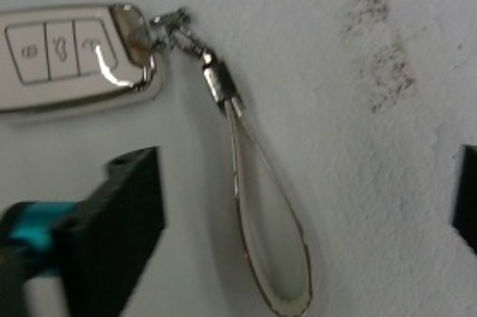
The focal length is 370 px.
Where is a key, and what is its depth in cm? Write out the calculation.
Position in the image: (59, 60)
Edge pixels: (54, 8), (66, 114)
Size in the image = √((66 − 54)² + (114 − 8)²) = 107 px
Physical size ≈ 4.1 cm
Distance from the camera = focal length × physical size / size in the image = 370 × 4.1 / 107 = 14.2 cm
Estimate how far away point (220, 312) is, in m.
0.14
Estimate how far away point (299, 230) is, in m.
0.14
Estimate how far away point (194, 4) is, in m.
0.15
